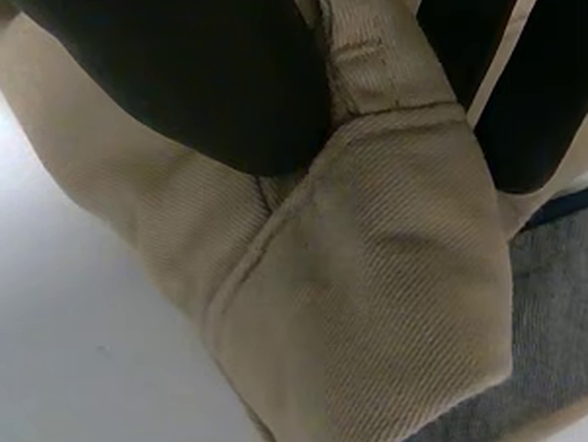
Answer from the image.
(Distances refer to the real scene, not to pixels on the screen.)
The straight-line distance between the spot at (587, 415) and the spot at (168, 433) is 9.2 cm.
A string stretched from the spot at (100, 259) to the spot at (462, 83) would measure 7.6 cm.
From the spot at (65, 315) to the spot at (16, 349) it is 0.9 cm.
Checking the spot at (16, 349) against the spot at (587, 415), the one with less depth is the spot at (16, 349).
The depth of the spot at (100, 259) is 14.9 cm.
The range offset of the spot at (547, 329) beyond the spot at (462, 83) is 2.8 cm.
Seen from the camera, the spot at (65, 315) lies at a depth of 14.4 cm.
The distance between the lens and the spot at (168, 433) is 14.2 cm.
